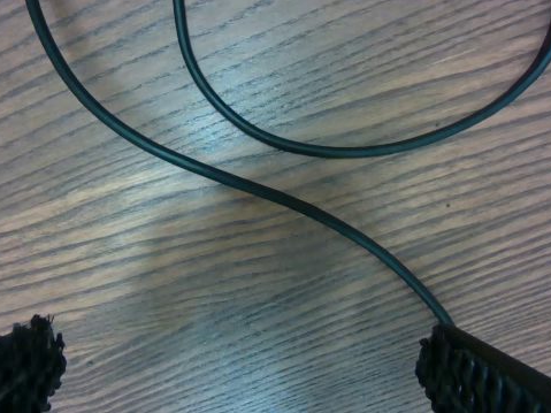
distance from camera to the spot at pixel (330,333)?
I'd say 0.175 metres.

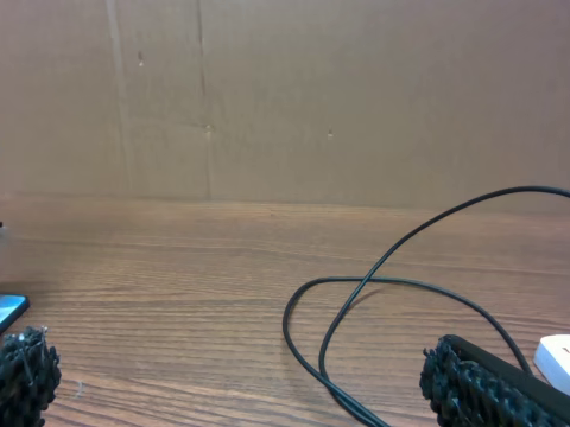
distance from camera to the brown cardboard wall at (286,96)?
I'd say 0.572 metres.

